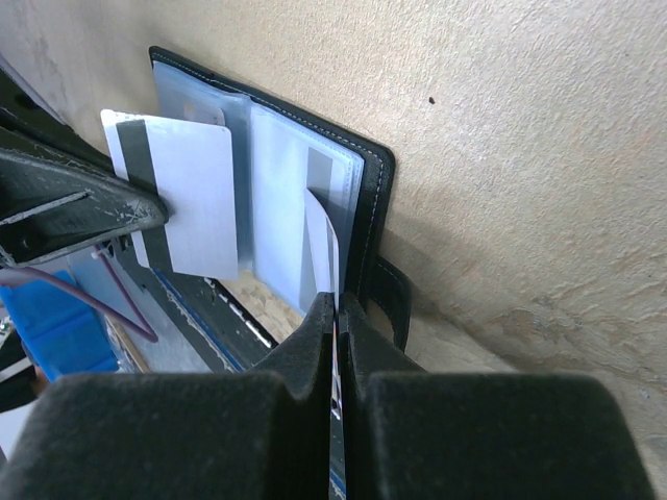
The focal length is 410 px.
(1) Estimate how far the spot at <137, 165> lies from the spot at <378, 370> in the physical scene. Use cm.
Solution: The segment joining the spot at <378, 370> and the spot at <137, 165> has a length of 15.3 cm.
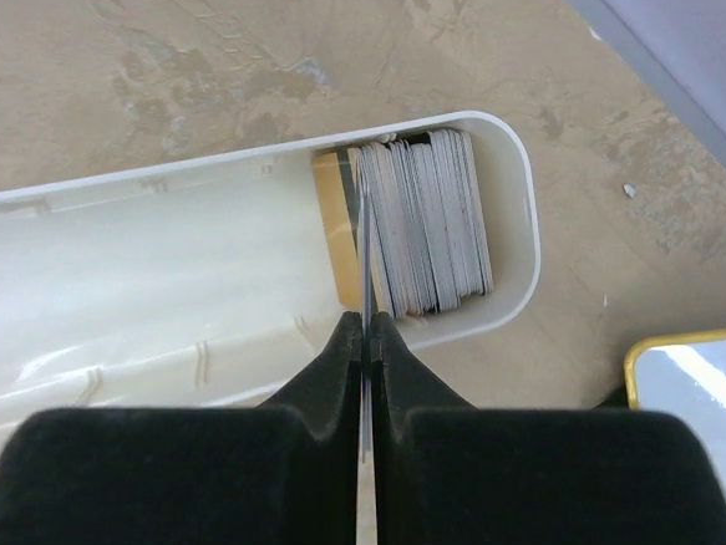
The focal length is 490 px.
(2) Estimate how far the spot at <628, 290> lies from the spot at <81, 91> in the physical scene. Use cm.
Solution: The segment joining the spot at <81, 91> and the spot at <628, 290> has a length of 37.2 cm.
